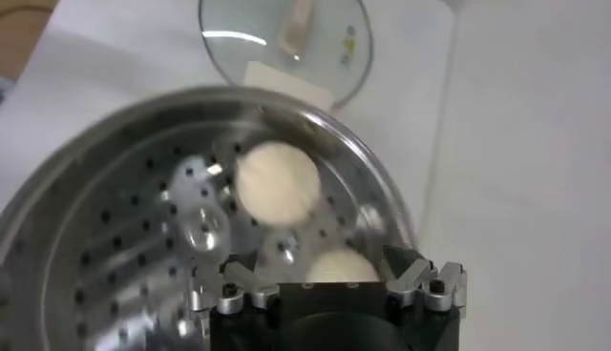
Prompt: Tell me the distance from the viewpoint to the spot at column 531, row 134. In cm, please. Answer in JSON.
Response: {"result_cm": 54.6}

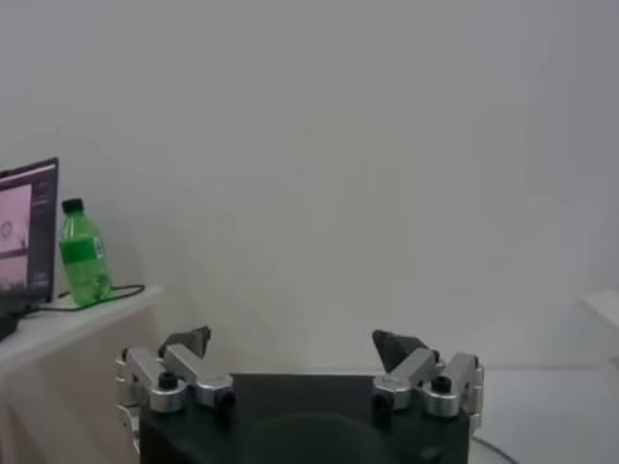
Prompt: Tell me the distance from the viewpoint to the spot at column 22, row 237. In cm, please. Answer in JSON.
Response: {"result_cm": 70.4}

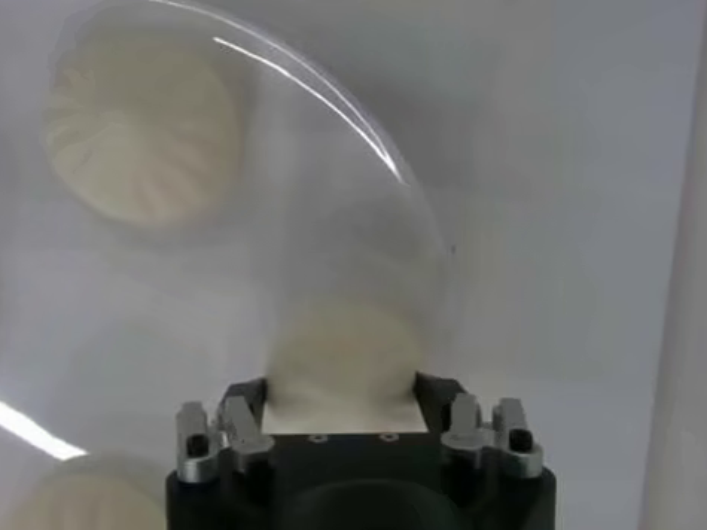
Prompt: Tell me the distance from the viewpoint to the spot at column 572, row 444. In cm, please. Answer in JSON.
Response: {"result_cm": 29.2}

